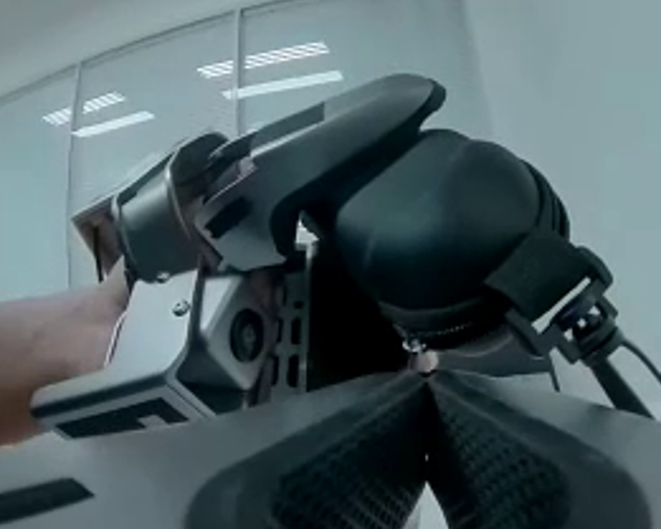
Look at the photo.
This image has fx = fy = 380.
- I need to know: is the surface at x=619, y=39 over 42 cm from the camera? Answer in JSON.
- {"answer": true}
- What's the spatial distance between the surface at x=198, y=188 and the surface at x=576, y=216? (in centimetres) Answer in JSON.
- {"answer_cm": 143.9}
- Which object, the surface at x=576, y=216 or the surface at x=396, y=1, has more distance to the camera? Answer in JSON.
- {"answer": "surface at x=396, y=1"}
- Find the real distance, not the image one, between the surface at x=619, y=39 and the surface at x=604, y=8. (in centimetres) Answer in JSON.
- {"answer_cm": 12.2}
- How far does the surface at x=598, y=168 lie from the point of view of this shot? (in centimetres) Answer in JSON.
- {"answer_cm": 94.8}
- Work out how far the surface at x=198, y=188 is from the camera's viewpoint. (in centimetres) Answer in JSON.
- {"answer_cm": 16.4}
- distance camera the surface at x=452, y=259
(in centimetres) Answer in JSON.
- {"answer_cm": 11.0}
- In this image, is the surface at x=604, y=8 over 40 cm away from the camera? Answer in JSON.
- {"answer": true}
